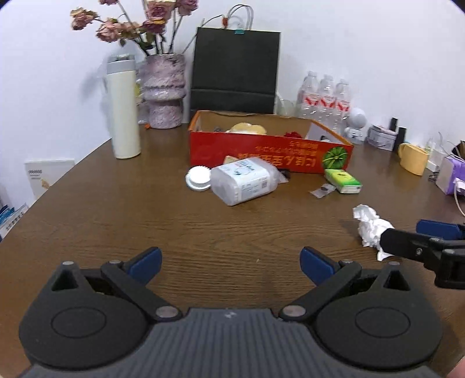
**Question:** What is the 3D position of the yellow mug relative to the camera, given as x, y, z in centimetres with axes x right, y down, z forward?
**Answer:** (56.8, -11.7, 49.1)

